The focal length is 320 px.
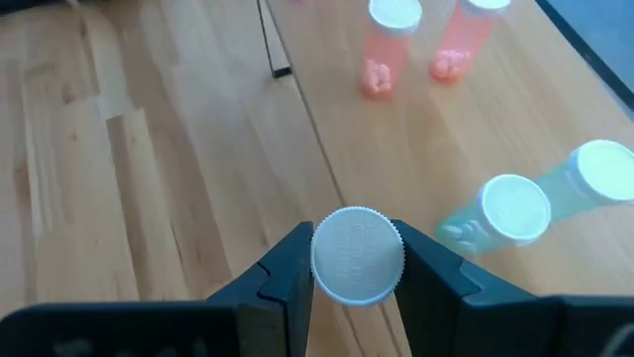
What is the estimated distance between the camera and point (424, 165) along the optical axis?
0.637ft

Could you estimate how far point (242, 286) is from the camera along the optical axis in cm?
6.3

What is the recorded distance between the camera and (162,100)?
378 millimetres

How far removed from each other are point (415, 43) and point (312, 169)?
0.17m

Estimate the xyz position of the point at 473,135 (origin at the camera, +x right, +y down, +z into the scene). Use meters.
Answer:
(0.094, -0.028, 0.201)

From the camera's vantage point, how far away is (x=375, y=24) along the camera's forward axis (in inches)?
6.20

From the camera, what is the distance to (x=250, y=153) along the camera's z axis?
1.162 feet

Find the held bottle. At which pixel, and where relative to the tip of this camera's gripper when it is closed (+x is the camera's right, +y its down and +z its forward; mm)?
(357, 254), offset (-1, 2, -22)

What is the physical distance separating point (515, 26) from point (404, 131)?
125mm

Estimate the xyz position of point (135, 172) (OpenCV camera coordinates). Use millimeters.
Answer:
(-203, -8, 345)

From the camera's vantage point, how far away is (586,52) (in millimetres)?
1458

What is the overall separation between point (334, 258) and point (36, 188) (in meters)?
0.40

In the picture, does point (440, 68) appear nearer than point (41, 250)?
Yes

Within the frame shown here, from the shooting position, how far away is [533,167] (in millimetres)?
193

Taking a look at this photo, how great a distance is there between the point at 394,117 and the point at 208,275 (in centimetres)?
22.8

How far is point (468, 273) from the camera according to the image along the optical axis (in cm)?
6.9

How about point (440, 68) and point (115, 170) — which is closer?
point (440, 68)

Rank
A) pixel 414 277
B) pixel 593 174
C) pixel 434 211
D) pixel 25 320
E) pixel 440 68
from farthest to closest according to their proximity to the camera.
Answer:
pixel 440 68
pixel 434 211
pixel 593 174
pixel 414 277
pixel 25 320
